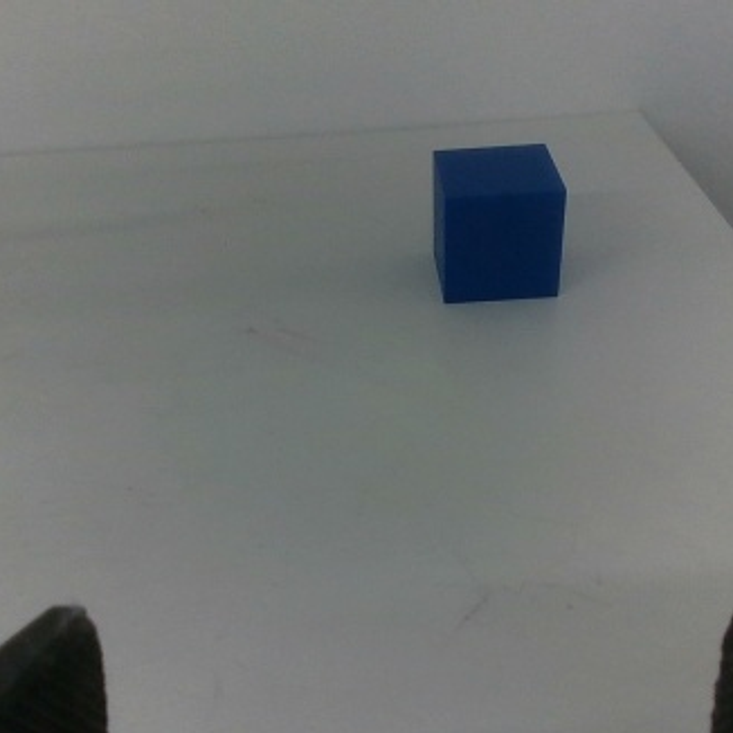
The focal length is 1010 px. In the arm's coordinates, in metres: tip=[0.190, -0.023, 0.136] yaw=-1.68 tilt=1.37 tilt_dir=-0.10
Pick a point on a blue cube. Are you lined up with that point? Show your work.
Blue cube: at (500, 221)
Spot straight below the gripper: below the picture
Gap right in the picture ≈ 0.049 m
Gap up in the picture ≈ 0.320 m
Picture right, in the arm's axes = (cos(yaw), sin(yaw)) = (cos(-1.68), sin(-1.68)) = (-0.109, -0.994)
Picture up, in the arm's axes = (-sin(yaw), cos(yaw)) = (0.994, -0.109)
Move = gap right · picture right + gap up · picture up = 0.049 · (-0.109, -0.994) + 0.320 · (0.994, -0.109) = (0.313, -0.084) m
New position = tip + move = (0.190, -0.023) + (0.313, -0.084) = (0.503, -0.107) m
Distance to move = √(0.313² + (-0.084)²) = 0.324 m
Lined up (within 0.02 m)? 0.324 ≥ 0.02, so no
